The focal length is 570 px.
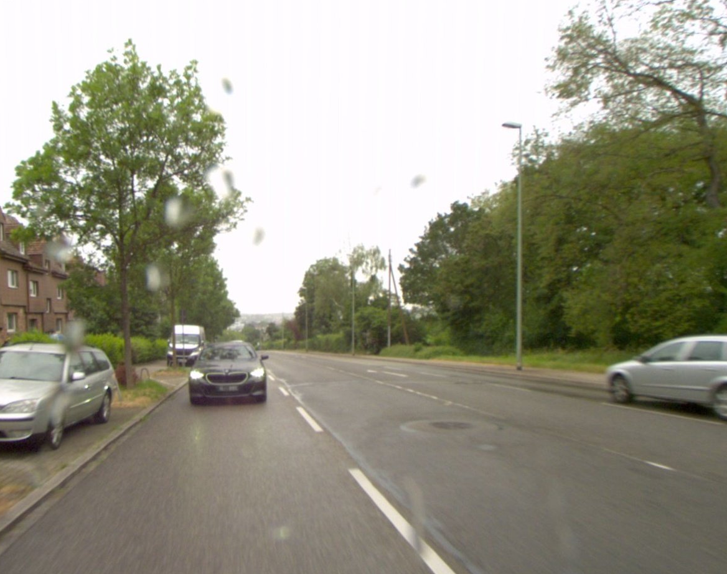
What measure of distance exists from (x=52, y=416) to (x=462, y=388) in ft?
46.5

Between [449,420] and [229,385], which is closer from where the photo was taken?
[449,420]

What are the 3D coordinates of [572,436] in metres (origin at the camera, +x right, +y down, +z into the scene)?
(3.22, 2.45, 9.97)

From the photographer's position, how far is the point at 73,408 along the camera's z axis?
25.3 feet

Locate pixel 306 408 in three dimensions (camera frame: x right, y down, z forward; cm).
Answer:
(-145, 291, 1342)

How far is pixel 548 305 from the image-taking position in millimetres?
41452

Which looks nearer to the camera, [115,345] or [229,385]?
[229,385]

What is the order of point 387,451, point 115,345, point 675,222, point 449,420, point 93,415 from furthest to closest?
point 675,222 → point 115,345 → point 449,420 → point 93,415 → point 387,451

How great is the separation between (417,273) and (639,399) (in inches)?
1835

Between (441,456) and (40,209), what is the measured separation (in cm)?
1311

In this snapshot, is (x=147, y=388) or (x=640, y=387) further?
(x=147, y=388)

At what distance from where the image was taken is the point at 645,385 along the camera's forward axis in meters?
12.9

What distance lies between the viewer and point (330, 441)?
353 inches

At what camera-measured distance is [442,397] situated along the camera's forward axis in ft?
51.3

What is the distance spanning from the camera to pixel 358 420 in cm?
1136

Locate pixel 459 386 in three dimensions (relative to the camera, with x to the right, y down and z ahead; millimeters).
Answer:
(2875, 3337, 19619)

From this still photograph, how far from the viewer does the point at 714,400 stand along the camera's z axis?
11.2 m

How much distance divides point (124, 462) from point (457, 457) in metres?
4.49

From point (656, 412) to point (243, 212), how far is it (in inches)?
425

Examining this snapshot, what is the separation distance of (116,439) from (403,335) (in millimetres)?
53576

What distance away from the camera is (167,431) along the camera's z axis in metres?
9.62

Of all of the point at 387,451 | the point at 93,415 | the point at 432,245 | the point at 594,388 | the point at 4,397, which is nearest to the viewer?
the point at 4,397

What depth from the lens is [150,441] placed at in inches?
340
